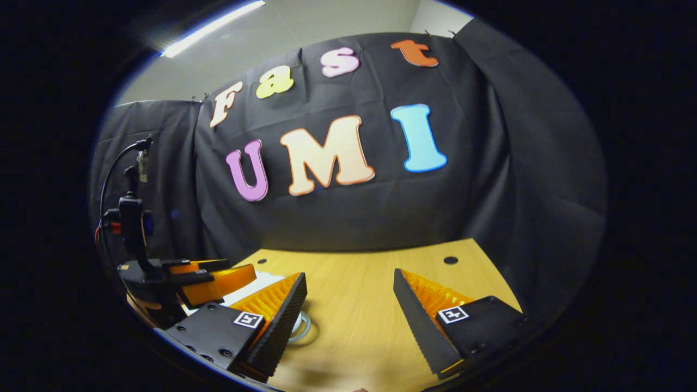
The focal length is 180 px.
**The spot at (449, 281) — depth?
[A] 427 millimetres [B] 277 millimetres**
[A]

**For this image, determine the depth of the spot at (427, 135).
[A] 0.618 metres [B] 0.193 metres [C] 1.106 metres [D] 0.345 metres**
[A]

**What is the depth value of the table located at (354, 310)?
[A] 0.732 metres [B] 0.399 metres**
[B]

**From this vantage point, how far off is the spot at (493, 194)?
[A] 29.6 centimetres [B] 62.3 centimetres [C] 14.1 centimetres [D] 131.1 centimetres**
[B]

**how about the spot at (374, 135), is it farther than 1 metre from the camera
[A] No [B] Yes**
[A]

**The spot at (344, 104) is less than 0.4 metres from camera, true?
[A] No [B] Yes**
[A]

